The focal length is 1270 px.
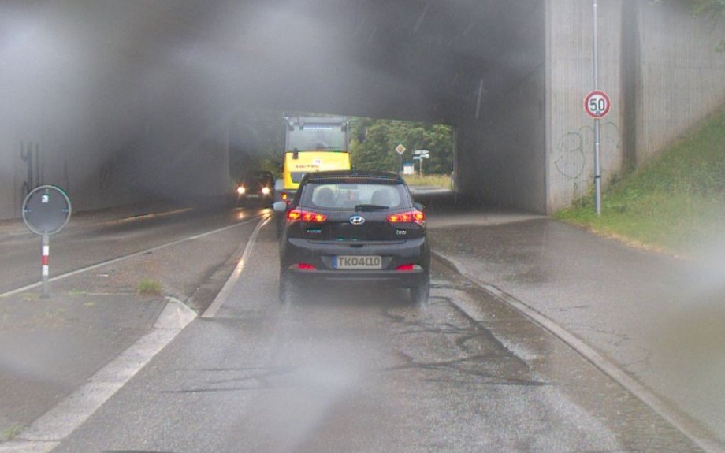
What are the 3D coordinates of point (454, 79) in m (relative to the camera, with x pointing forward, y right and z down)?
(62.97, 4.59, -6.95)

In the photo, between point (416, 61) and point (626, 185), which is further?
point (416, 61)

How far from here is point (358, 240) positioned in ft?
45.0

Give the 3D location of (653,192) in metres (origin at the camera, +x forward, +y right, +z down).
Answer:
(28.27, 6.51, -0.72)

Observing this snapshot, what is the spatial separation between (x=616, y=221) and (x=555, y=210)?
8647 mm

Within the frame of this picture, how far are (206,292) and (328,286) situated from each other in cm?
254

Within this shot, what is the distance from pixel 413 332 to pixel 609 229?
11.9 meters

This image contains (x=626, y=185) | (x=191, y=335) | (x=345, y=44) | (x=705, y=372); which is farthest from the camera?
(x=345, y=44)

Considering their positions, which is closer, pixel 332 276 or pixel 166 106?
pixel 332 276

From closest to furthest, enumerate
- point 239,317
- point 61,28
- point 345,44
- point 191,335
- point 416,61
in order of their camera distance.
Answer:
point 191,335, point 239,317, point 61,28, point 345,44, point 416,61

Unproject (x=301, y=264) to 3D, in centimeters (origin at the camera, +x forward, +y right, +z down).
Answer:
(1366, -65, 38)

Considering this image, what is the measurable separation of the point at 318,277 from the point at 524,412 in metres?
5.77

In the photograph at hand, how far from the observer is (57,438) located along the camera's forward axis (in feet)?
23.9

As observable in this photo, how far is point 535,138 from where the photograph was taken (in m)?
37.0

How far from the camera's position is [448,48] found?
50966 mm

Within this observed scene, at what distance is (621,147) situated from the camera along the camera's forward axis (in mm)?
35370

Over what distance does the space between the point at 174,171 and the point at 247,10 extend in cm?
1565

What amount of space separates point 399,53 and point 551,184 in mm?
20403

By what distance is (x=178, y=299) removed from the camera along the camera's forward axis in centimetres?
1332

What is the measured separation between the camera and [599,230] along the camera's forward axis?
25.5 meters

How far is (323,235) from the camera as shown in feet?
45.1

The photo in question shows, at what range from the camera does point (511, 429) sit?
7.58 metres
